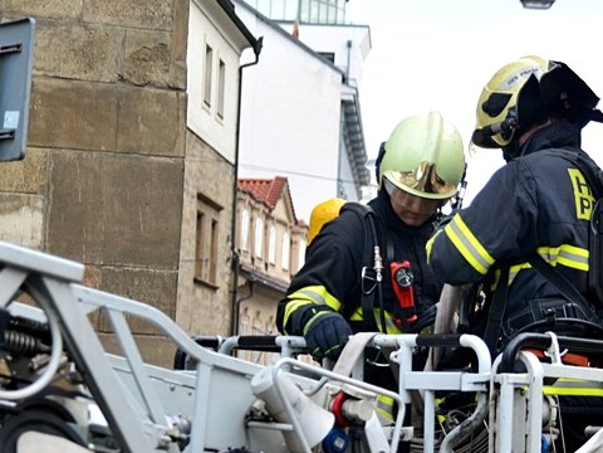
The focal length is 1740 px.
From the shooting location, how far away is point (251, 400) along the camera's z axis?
4959mm

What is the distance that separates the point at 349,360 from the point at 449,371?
35 centimetres

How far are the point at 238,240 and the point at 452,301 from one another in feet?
137

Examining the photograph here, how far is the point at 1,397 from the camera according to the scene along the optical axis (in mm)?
3818

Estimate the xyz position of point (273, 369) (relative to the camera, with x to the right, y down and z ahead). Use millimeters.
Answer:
(-79, 398, 4860)

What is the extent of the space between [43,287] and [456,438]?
2.07 m

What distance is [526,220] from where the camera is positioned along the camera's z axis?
6166 millimetres

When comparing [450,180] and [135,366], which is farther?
[450,180]

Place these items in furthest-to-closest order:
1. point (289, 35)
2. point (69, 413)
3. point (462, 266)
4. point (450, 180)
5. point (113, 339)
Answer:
point (289, 35)
point (450, 180)
point (462, 266)
point (113, 339)
point (69, 413)

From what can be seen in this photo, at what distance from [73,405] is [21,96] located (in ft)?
7.81

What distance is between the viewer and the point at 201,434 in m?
4.77

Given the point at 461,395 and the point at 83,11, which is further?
the point at 83,11

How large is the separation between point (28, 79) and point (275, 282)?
153 feet

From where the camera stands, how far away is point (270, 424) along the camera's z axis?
4.91 metres

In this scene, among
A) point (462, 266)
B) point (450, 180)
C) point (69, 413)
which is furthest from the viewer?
point (450, 180)

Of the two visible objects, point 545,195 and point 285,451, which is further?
point 545,195

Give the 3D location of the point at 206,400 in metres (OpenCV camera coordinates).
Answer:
(-0.26, 0.48, 4.84)

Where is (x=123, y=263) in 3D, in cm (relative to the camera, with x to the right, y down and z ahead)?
(-85, 18, 834)

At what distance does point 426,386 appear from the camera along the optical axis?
18.2 ft

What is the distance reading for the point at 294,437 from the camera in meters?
4.94

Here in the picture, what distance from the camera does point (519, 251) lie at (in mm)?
6185

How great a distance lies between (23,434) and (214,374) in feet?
3.31

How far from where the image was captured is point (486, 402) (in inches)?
213
